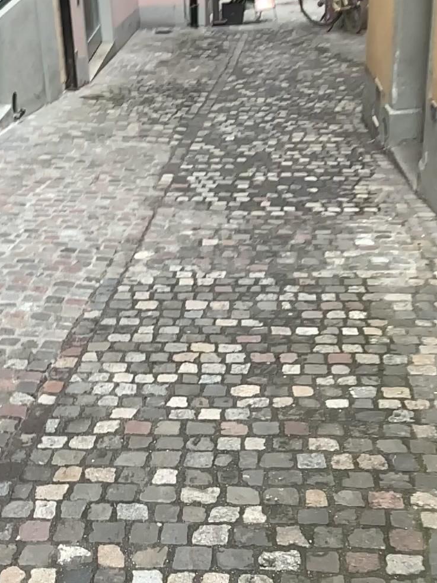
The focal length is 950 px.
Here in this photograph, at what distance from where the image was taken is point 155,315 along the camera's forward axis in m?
4.13

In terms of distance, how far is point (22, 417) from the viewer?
3.28m

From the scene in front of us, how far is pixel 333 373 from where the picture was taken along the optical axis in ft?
11.8

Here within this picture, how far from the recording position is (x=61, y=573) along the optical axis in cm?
248

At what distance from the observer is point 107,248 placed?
4.82m

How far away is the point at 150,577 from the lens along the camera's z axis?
2460mm

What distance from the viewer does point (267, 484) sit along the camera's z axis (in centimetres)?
288

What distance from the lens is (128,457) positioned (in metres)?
3.04

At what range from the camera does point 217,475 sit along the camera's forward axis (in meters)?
2.93
